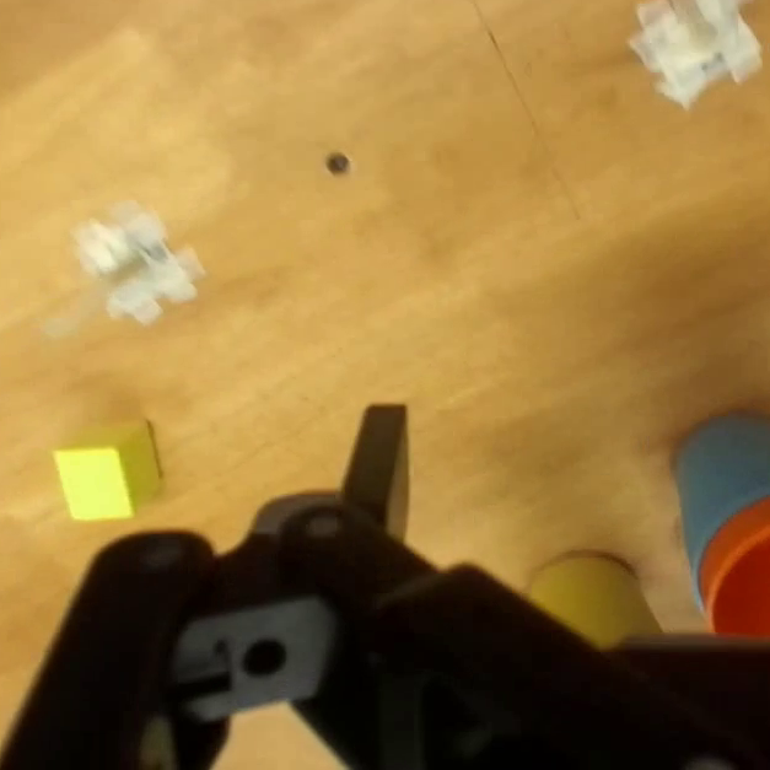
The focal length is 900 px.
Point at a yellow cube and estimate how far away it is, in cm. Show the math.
Position in the image: (109, 473)
Endpoints: (99, 429), (117, 517)
Apparent size = sqrt((117 - 99)**2 + (517 - 429)**2) = 90 px
Real size ~ 4.0 cm
Distance from the camera = focal length * real size / apparent size = 900 * 4.0 / 90 = 40.0 cm
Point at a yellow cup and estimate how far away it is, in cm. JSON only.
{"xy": [585, 590], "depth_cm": 40.9}
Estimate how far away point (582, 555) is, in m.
0.442
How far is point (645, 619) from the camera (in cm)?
39.4
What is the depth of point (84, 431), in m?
0.420
